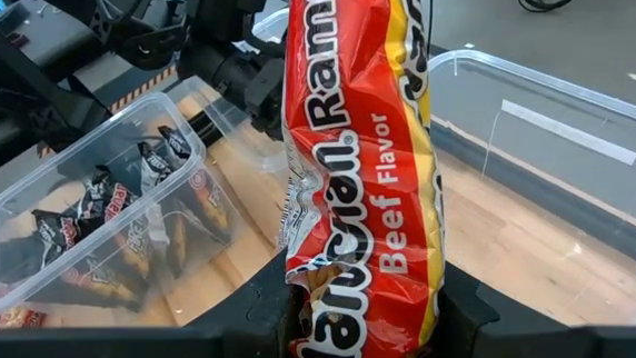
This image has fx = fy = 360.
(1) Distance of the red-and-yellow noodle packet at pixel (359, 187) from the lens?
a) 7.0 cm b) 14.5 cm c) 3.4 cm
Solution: a
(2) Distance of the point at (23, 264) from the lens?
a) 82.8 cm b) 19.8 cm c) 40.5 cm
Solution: c
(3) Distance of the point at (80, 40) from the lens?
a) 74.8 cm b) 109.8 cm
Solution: a
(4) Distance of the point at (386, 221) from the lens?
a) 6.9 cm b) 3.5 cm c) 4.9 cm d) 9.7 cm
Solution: a
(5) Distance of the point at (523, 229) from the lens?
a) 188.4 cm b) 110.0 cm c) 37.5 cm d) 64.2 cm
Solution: c
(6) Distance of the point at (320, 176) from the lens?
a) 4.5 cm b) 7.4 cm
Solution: b
